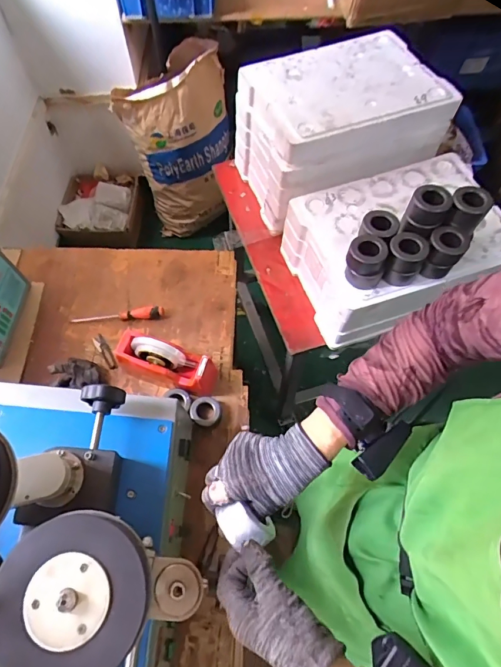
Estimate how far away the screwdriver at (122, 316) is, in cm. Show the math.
Edge pixels: (73, 318), (164, 314)
True size across the view ≈ 21.5 cm
Size in pixels = √((164 − 73)² + (318 − 314)²) = 91 px
Focal length ≈ 400 px
Distance from the camera = focal length × true size ÷ size in pixels = 400 × 21.5 ÷ 91 = 94.5 cm
